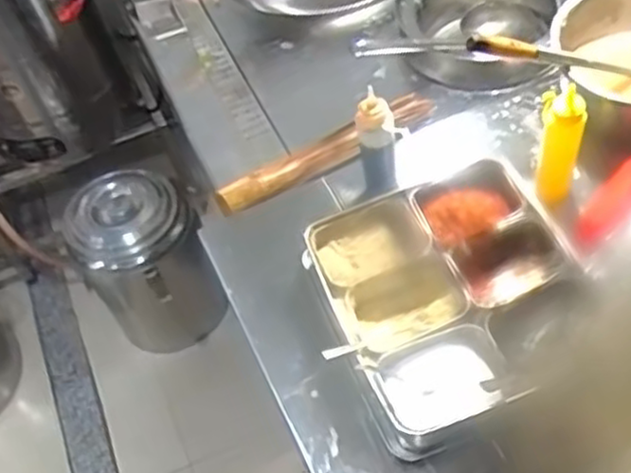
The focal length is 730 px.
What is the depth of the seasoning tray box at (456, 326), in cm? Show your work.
Edges: (323, 356), (540, 208)
Physical span ≈ 31.9 cm
Apparent span = √((540 − 323)² + (356 − 208)²) = 263 px
Depth = focal length × physical span ÷ apparent span = 730 × 31.9 ÷ 263 = 88.5 cm
